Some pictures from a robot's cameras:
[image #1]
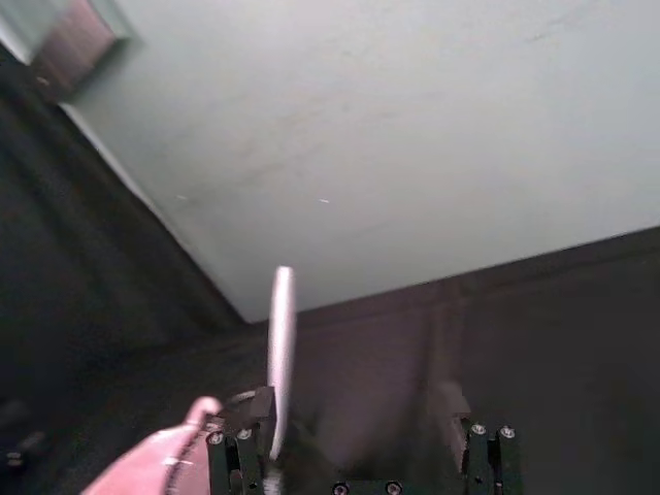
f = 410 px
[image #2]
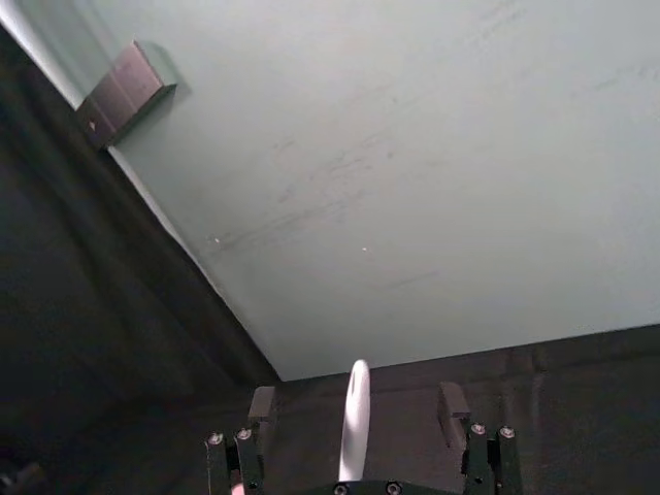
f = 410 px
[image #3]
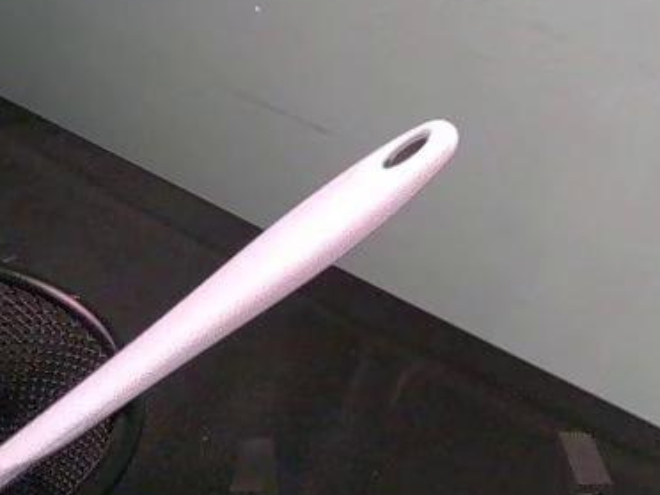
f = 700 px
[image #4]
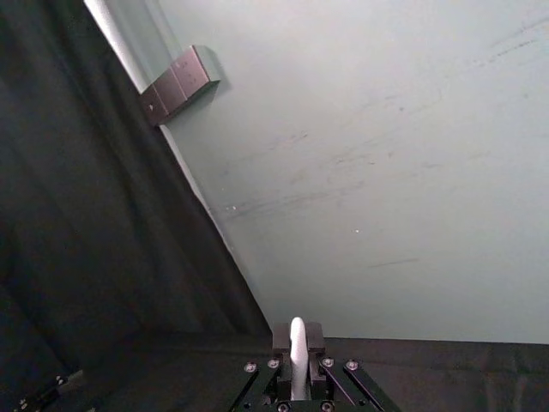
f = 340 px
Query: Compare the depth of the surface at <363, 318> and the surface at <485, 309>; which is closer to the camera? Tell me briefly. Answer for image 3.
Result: Closer: the surface at <363, 318>
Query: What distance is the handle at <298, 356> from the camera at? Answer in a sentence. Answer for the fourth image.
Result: It's about 14.2 centimetres away.
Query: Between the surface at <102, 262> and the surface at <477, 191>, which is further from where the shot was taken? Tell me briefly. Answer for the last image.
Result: The surface at <102, 262>, by depth.
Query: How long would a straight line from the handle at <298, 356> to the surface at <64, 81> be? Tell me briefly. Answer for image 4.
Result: Estimated: 98.0 centimetres.
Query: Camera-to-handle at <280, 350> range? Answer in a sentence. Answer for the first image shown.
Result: That's 22.5 centimetres.
